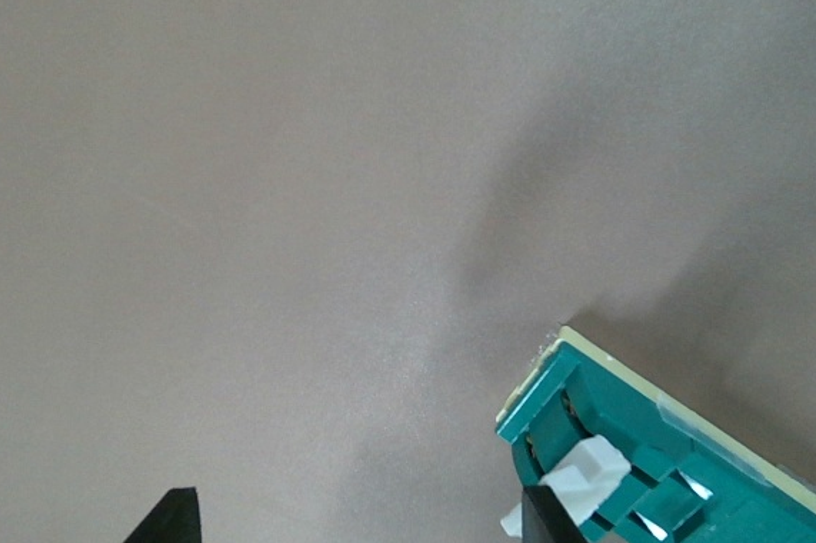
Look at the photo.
Side of the toggle at (583, 473) with respect to the end effector: left or right?
Answer:
That's right.
the depth at the toggle at (583, 473)?
Answer:
16.6 cm.
